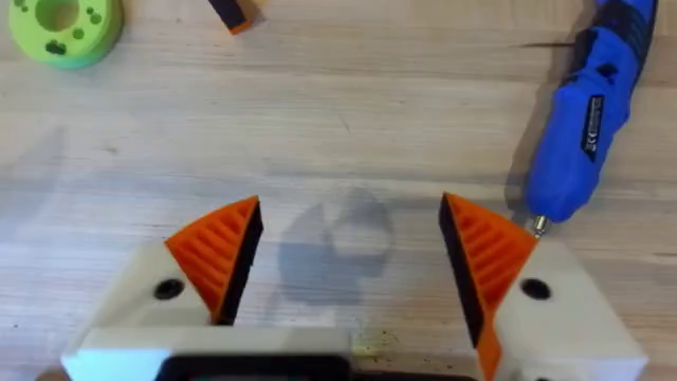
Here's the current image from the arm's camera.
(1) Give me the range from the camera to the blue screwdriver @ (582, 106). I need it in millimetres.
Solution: The blue screwdriver @ (582, 106) sits about 289 millimetres away.
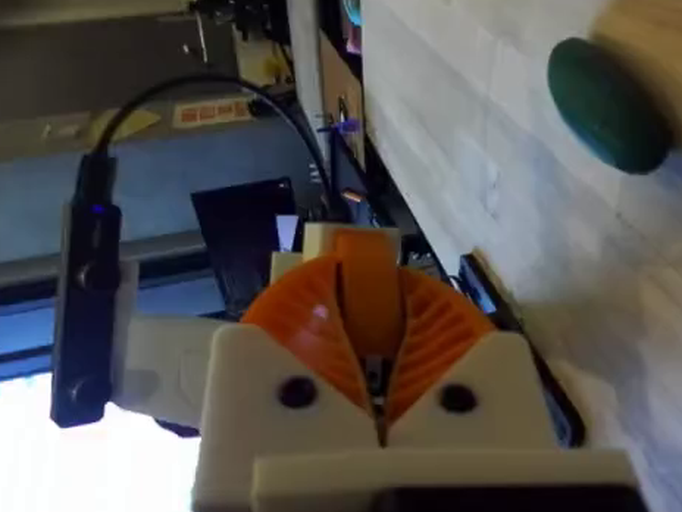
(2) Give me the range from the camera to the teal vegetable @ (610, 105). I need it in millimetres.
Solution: The teal vegetable @ (610, 105) sits about 230 millimetres away.
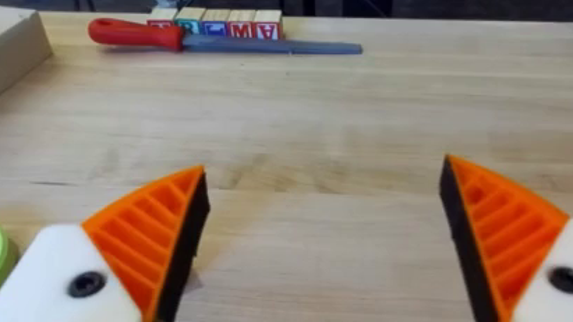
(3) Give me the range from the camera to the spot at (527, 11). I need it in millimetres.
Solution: The spot at (527, 11) sits about 2453 millimetres away.
